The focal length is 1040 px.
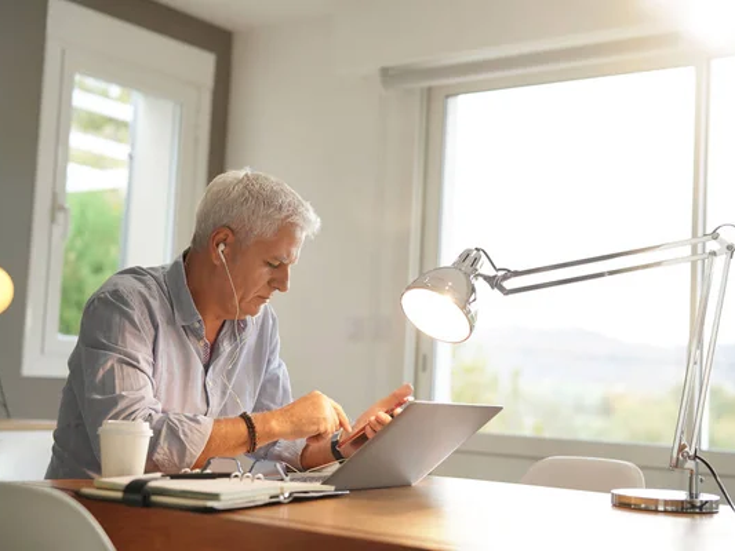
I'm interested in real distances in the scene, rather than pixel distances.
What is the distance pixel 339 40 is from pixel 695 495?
3003mm

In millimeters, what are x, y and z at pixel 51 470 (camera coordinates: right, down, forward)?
(-639, 395, 2107)

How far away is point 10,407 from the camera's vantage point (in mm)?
3973

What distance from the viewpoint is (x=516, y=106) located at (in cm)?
418

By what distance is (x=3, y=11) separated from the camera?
399cm

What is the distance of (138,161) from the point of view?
4.58 meters

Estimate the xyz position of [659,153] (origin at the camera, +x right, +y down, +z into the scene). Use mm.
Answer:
(1071, -447, 3804)

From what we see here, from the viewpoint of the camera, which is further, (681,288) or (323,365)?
(323,365)

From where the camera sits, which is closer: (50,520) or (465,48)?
(50,520)

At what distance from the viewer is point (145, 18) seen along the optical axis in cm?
455

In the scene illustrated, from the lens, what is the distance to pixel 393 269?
4.33m

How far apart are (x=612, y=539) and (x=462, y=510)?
0.31 m

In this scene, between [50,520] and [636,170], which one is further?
[636,170]

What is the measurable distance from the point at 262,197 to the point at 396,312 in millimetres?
2092

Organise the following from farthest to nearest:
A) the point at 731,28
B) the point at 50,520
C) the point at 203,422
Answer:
the point at 731,28
the point at 203,422
the point at 50,520

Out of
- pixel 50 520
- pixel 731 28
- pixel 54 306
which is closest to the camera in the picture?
pixel 50 520

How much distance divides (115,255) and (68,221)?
339 millimetres

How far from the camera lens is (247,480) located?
1.63 metres

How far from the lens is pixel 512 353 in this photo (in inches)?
160

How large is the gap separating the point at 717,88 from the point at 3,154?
8.72 ft

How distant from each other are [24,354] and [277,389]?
1.89m

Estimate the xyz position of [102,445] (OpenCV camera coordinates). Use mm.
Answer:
(-427, 275, 1680)

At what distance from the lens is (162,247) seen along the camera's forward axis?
4.66m
